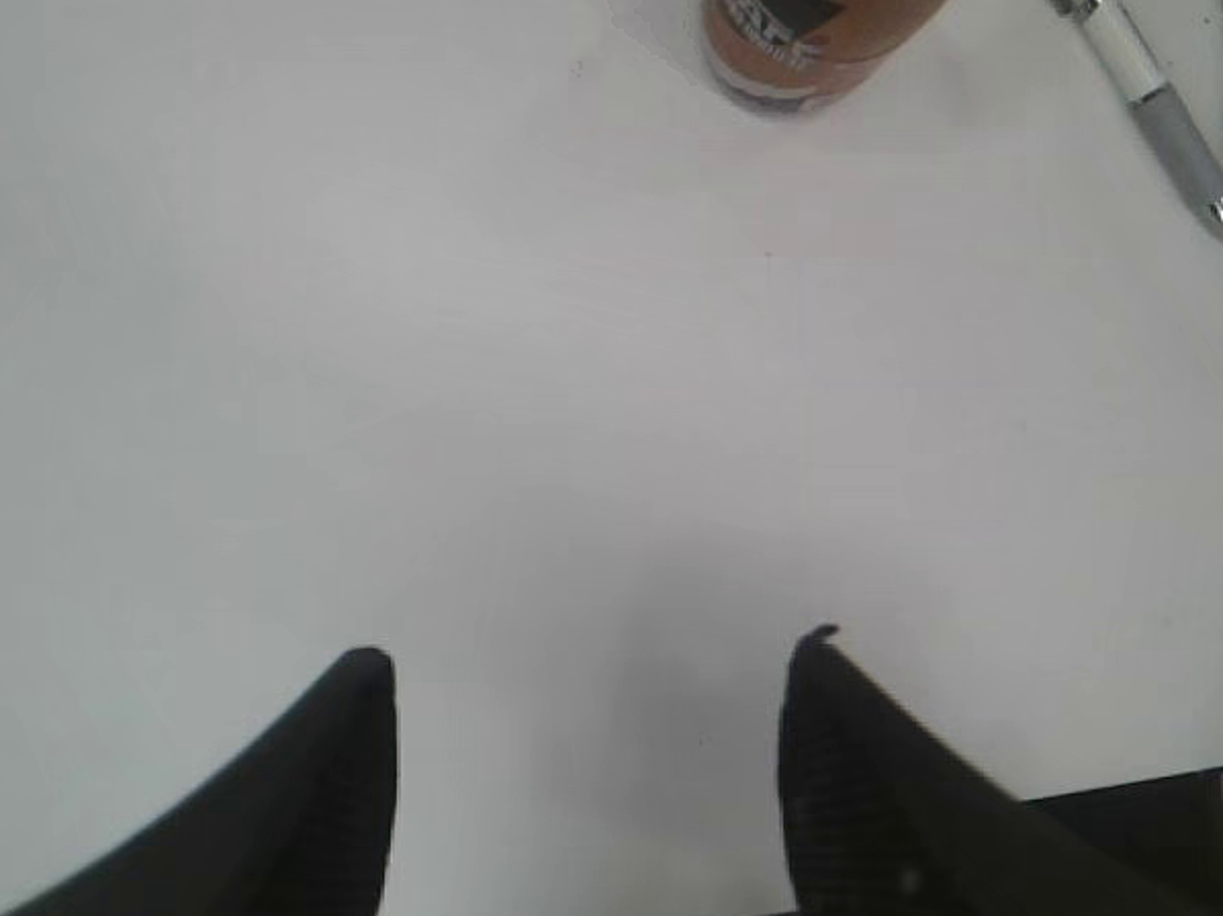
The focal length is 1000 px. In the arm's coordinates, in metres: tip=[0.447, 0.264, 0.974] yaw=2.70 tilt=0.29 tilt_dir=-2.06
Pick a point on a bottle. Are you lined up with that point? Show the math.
Bottle: at (794, 52)
Where the gripper would land: (571, 495)
Offset right in the picture ≈ 0.056 m
Offset up in the picture ≈ 0.125 m
Picture right, in the arm's axes = (cos(yaw), sin(yaw)) = (cos(2.70), sin(2.70)) = (-0.904, 0.427)
Picture up, in the arm's axes = (-sin(yaw), cos(yaw)) = (-0.427, -0.904)
Move = offset right × picture right + offset up × picture up = 0.056 × (-0.904, 0.427) + 0.125 × (-0.427, -0.904) = (-0.104, -0.089) m
Target = tip + move = (0.447, 0.264) + (-0.104, -0.089) = (0.343, 0.175) m
Distance to move = √((-0.104)² + (-0.089)²) = 0.137 m
Lined up (within 0.02 m)? 0.137 ≥ 0.02, so no
